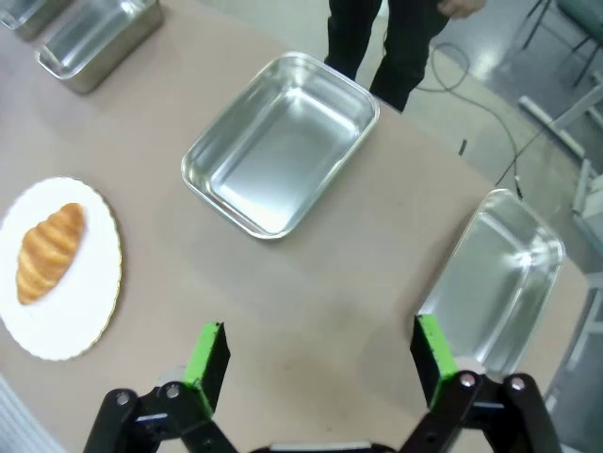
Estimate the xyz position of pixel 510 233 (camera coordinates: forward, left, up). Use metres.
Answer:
(0.349, -0.245, 0.000)

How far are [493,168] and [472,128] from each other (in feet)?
0.677

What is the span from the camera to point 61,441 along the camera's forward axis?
11.67 inches

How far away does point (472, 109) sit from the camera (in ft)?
4.596

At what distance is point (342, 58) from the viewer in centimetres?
110.4

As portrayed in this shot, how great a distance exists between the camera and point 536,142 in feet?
4.519

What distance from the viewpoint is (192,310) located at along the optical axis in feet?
1.094

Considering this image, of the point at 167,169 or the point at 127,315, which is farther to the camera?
the point at 167,169

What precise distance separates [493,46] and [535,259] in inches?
69.76

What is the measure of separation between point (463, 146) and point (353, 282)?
4.219 ft

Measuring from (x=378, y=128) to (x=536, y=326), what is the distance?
0.280 meters

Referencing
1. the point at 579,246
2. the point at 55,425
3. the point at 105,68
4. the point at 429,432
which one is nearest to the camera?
the point at 429,432

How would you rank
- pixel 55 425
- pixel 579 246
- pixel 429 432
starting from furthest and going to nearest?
pixel 579 246, pixel 55 425, pixel 429 432

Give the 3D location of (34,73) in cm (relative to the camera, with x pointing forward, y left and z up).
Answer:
(39.3, 44.6, 26.6)

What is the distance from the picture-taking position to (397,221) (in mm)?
355

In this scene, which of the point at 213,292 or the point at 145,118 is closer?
the point at 213,292

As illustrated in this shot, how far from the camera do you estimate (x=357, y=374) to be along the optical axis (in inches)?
12.75

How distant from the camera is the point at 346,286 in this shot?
1.119 feet

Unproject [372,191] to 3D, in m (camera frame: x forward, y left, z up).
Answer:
(0.361, -0.076, 0.046)

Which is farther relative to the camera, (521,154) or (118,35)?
(521,154)

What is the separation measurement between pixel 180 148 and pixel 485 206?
0.347 metres

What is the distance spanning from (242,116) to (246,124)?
0.016 m

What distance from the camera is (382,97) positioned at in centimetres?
113.1
